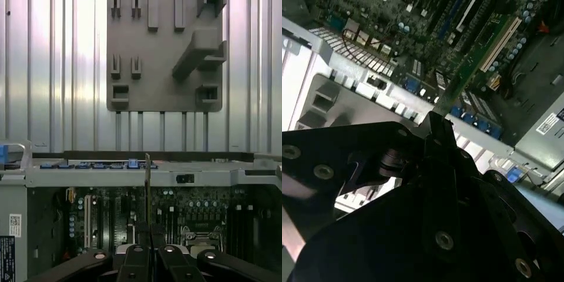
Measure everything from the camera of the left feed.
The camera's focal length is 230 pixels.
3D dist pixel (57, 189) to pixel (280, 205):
13 inches
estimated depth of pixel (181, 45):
16 inches
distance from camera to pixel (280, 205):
13 inches
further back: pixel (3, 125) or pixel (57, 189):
Pixel (3, 125)
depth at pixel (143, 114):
17 inches
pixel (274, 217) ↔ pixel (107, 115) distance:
12 inches
